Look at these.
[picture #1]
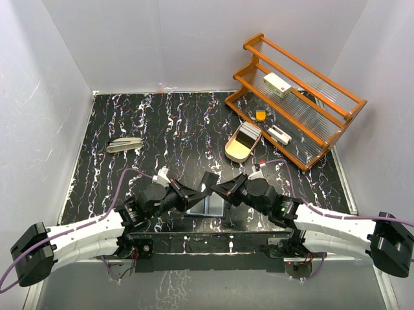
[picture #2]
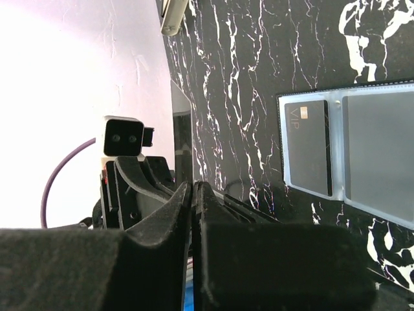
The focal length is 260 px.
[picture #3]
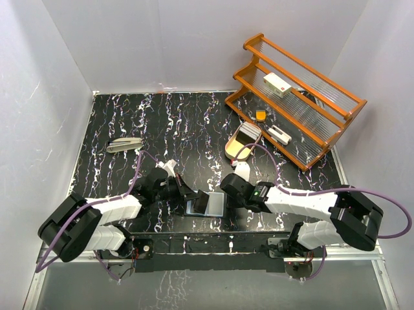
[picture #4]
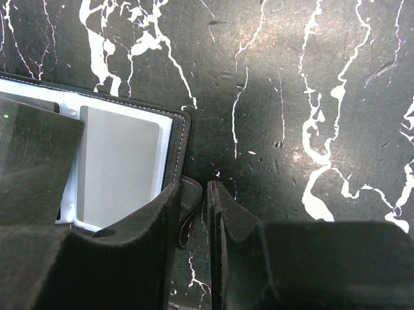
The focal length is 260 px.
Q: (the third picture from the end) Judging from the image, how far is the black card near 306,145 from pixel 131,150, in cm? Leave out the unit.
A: 18.7
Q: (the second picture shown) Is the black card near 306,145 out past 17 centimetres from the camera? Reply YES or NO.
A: YES
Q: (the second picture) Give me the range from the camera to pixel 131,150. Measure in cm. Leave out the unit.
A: 28.8
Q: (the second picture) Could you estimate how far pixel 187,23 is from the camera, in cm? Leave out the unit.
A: 49.5
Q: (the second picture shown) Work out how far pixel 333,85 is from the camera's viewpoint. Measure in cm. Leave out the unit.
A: 21.1
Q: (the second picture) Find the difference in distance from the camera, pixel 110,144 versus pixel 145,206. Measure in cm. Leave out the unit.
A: 5.3
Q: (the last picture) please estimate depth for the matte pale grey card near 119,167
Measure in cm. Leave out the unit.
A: 16.4
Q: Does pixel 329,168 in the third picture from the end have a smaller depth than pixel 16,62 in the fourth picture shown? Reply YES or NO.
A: NO
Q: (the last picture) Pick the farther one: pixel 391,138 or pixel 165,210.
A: pixel 391,138
